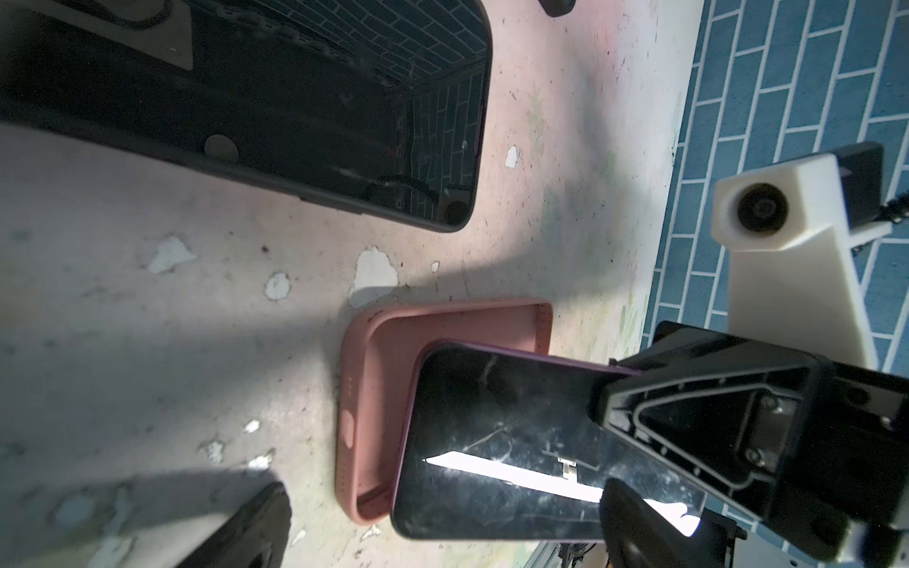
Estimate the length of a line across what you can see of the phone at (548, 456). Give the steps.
Physical size ~ 6.9 cm
Opposite edges: (547, 540), (550, 356)
Size in the image = sqrt((550 - 547)**2 + (540 - 356)**2) = 184 px
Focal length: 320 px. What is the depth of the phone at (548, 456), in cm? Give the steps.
Depth = focal length * physical size / size in the image = 320 * 6.9 / 184 = 12.0 cm
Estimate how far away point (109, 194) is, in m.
0.061
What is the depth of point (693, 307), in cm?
60.5
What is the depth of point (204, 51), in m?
0.061
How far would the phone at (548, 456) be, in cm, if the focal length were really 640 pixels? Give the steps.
Depth = focal length * physical size / size in the image = 640 * 6.9 / 184 = 24.0 cm
